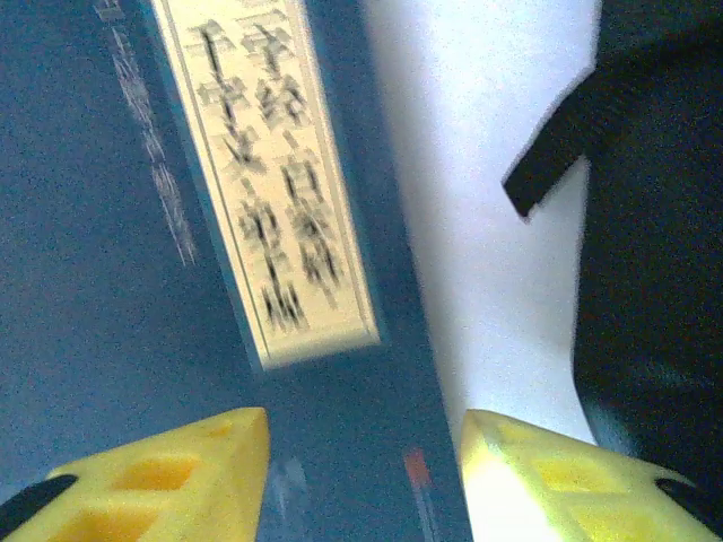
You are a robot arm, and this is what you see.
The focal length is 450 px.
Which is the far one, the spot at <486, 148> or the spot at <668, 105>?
The farther one is the spot at <486, 148>.

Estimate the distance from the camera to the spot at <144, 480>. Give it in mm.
Its depth is about 72 mm.

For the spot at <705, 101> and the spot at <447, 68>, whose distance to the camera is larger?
The spot at <447, 68> is deeper.

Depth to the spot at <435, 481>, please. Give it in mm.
About 129 mm from the camera.

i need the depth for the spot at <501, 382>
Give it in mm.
The camera is 115 mm from the spot at <501, 382>.

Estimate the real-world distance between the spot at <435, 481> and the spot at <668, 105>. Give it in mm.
About 109 mm.

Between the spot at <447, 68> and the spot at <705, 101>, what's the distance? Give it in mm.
Close to 54 mm.

